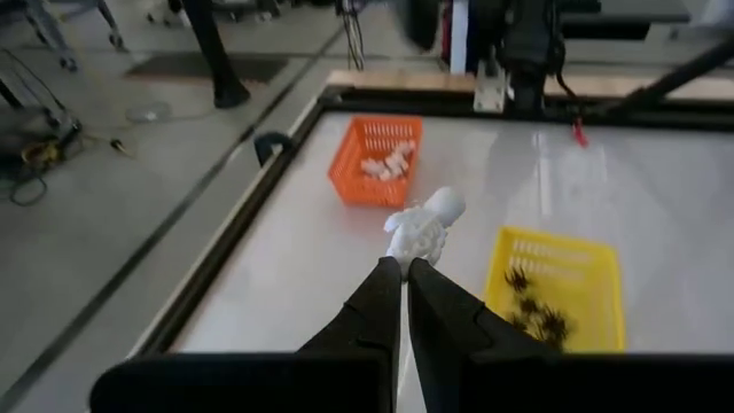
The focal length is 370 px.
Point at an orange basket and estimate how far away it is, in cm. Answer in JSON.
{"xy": [375, 132], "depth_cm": 59.0}
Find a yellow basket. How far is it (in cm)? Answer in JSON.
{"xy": [569, 267], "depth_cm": 39.0}
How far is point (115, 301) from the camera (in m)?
1.532
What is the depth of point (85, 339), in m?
1.416
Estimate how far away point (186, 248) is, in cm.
170.7
